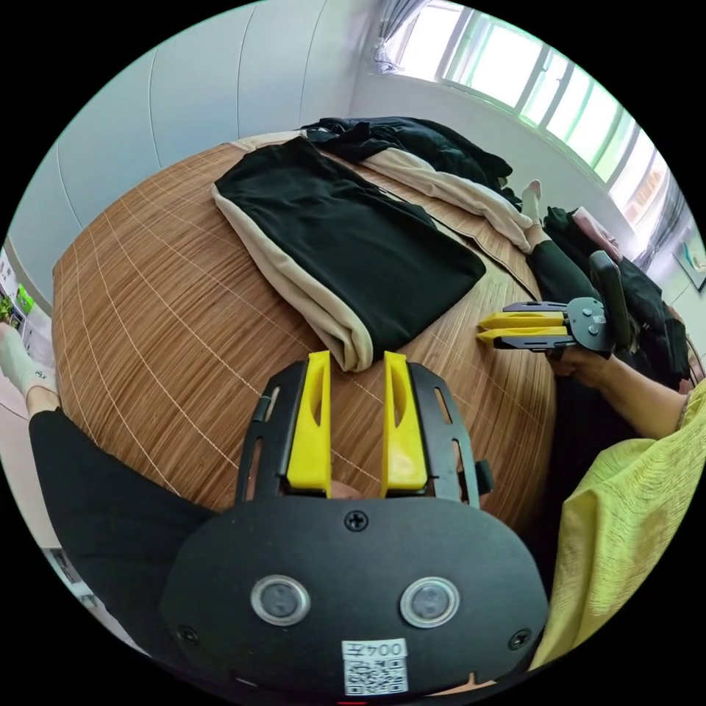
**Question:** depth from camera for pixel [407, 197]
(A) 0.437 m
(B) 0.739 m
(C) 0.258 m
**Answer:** A

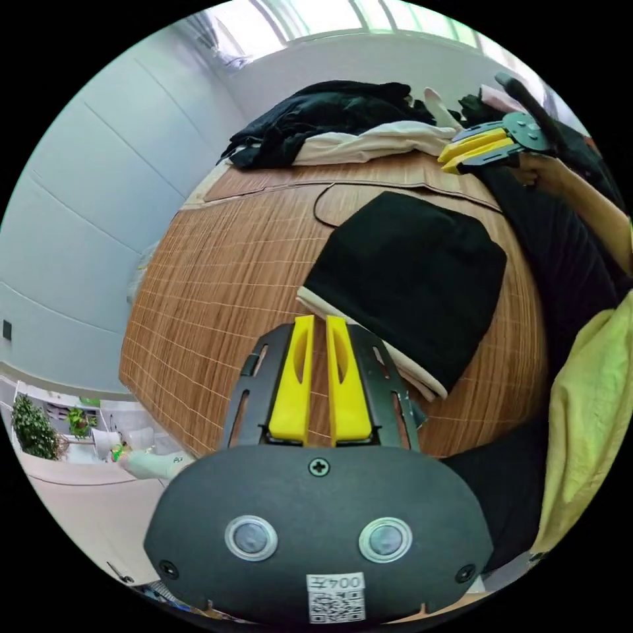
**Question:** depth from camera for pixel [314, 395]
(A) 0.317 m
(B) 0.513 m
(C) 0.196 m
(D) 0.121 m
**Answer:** A

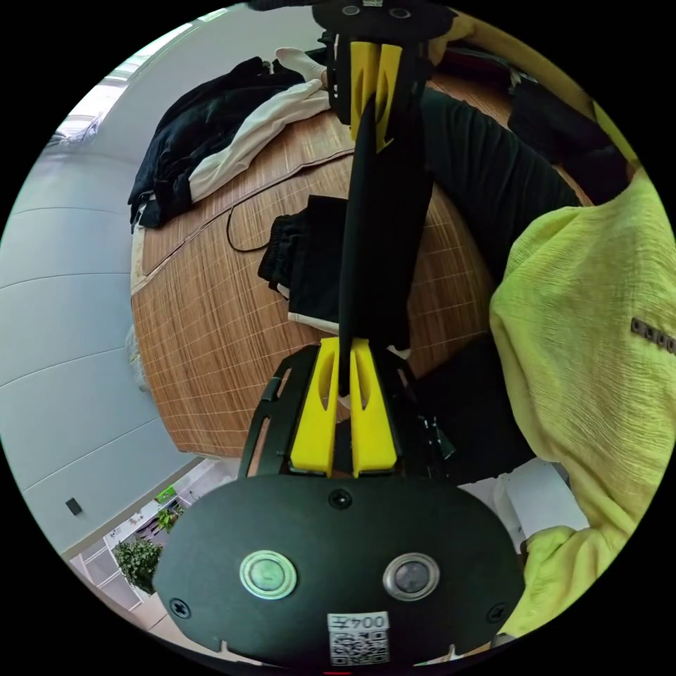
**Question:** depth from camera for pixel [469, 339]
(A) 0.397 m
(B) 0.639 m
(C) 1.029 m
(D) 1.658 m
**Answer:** A

